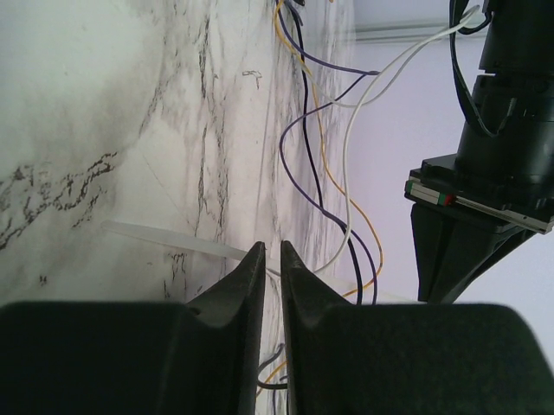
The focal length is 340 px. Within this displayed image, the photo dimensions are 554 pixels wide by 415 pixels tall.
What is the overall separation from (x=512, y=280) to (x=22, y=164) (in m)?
0.804

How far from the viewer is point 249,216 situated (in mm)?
186

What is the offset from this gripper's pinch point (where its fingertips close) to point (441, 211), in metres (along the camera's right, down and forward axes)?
(0.103, -0.017, 0.052)

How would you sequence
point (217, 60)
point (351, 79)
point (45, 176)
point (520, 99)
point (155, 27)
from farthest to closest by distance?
point (351, 79), point (520, 99), point (217, 60), point (155, 27), point (45, 176)

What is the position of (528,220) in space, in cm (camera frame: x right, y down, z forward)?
(12.6, 0.5, 17.0)

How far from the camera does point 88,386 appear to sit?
29 mm

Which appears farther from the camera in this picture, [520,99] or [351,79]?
[351,79]

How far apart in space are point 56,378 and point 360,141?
79.7 centimetres

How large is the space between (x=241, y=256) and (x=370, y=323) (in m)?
0.146

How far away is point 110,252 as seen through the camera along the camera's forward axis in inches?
3.46

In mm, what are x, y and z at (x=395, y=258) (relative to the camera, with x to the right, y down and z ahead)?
(250, 105, 728)

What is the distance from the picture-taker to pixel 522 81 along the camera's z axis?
17.6 cm

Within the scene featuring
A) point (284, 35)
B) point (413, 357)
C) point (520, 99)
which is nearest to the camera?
point (413, 357)

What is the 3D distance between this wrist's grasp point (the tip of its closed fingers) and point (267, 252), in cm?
7.5

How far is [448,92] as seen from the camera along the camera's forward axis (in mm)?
746

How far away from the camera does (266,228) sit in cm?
21.5

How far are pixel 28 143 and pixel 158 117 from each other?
0.142 feet

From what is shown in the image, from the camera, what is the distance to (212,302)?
0.266 feet

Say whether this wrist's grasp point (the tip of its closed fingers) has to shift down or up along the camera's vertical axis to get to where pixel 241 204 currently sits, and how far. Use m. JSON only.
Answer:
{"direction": "up", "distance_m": 0.020}

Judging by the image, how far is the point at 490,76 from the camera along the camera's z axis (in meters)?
0.189

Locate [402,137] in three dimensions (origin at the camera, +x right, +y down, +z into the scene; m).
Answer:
(0.276, -0.162, 0.759)

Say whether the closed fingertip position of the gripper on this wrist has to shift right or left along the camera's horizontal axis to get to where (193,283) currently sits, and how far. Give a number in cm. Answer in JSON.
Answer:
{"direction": "left", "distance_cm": 2.7}

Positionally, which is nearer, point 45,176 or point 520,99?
point 45,176

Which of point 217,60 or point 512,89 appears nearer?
point 217,60

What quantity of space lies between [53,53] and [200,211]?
7.3cm

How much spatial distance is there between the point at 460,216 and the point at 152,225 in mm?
169

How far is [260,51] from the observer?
185 mm
